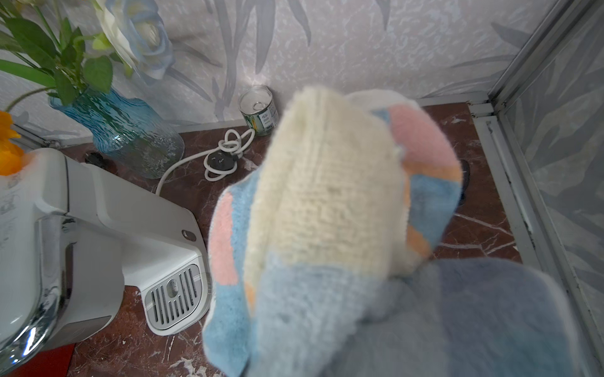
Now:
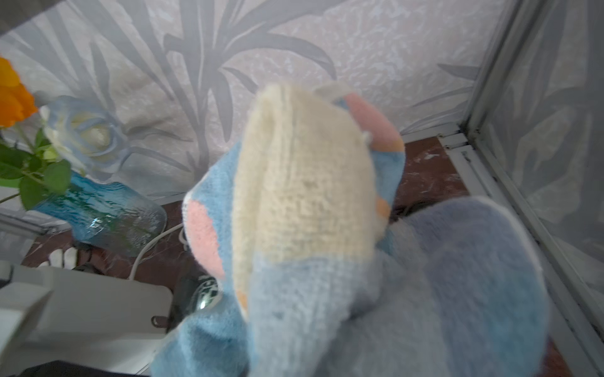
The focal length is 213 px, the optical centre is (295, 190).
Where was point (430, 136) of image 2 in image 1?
[459, 101]
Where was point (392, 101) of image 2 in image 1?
[434, 57]
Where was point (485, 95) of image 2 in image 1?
[526, 65]
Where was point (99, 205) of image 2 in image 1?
[122, 120]
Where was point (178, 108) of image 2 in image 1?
[215, 24]
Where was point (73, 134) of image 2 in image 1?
[129, 24]
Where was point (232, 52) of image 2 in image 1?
out of view
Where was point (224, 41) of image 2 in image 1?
out of view
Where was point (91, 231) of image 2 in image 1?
[116, 143]
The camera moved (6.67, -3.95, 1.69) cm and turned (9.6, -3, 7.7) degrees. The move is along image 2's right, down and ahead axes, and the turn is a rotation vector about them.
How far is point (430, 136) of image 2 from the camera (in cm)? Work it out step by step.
Match in image 1: (459, 101)
Lens distortion: small, but non-square pixels can throw off triangulation
Depth ≈ 42.3 cm
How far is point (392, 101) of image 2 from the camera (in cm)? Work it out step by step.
Match in image 1: (434, 57)
Lens distortion: small, but non-square pixels can throw off triangulation
Depth ≈ 39.4 cm
